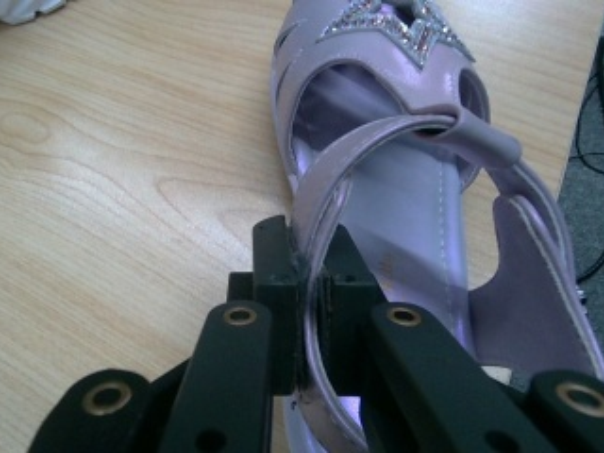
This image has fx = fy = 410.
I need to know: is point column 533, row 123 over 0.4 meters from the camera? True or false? False.
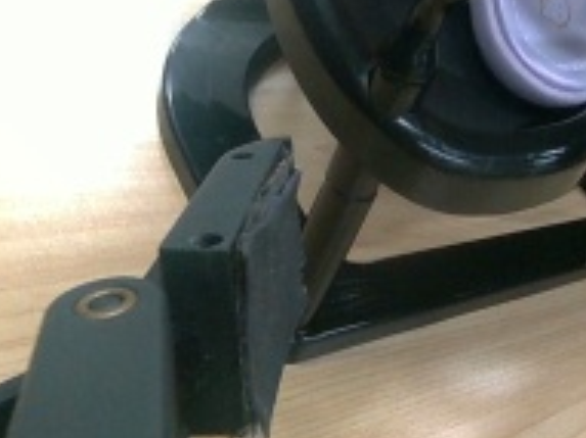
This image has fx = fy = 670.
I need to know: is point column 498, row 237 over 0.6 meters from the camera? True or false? False.
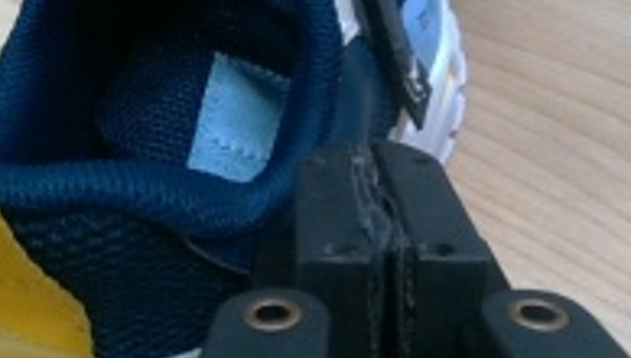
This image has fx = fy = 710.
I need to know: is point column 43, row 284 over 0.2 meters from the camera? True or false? False.
